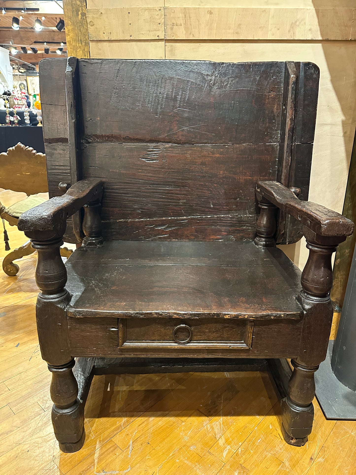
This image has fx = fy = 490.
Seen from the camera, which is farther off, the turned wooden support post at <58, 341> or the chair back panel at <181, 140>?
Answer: It's the chair back panel.
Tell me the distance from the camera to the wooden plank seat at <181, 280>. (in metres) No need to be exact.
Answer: That's 1.3 metres.
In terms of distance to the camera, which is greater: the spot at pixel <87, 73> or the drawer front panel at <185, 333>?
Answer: The more distant is the spot at pixel <87, 73>.
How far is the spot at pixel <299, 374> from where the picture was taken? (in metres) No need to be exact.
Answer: 1.3 metres.
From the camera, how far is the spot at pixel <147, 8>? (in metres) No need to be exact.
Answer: It's roughly 1.7 metres from the lens.
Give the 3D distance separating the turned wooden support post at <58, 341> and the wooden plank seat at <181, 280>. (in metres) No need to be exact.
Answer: They're about 0.4 metres apart.
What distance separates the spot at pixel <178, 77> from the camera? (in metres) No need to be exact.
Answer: It's roughly 1.6 metres from the lens.
